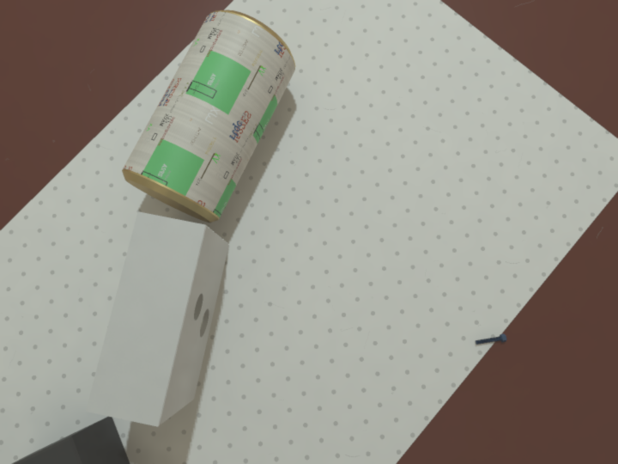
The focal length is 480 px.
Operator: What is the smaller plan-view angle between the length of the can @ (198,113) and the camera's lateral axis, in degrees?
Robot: Around 65°.
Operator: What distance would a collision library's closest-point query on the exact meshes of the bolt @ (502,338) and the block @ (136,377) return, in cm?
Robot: Around 17.6 cm.
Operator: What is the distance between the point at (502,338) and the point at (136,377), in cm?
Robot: Around 22.9 cm.
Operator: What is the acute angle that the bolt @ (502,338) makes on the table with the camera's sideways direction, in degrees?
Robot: Around 9°.
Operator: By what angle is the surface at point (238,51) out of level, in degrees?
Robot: Around 12°.
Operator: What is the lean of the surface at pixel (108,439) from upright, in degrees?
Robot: Around 0°.
